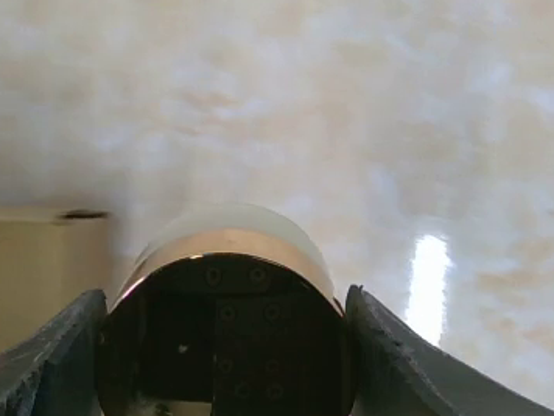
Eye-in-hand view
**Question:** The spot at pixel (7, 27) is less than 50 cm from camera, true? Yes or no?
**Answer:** yes

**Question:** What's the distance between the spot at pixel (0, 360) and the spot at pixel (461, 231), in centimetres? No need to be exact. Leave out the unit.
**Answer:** 24

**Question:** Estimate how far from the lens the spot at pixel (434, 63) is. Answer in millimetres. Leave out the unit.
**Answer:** 296

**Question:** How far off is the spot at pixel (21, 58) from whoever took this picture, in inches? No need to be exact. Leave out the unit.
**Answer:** 12

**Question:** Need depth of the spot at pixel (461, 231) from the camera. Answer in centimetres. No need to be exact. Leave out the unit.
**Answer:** 30

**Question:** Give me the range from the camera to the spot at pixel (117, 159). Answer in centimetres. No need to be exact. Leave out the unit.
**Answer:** 30

